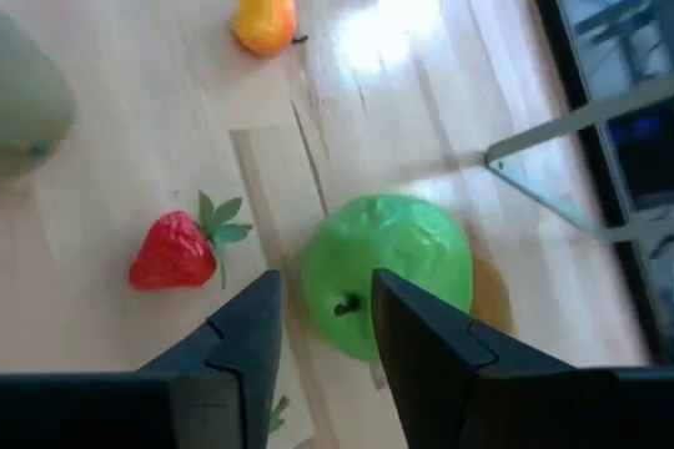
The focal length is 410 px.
Prompt: Are my finger tips less than 0.04 meters off from the strawberry at (175, 255)? Answer yes or no.
Response: no

Prompt: how far do the fingers have to go forward to get to the green apple at (408, 240)
Answer in meters. Round it. Number only.
Response: 0.05

Prompt: left or right to line up w/ the green apple at (408, 240)?
Response: right

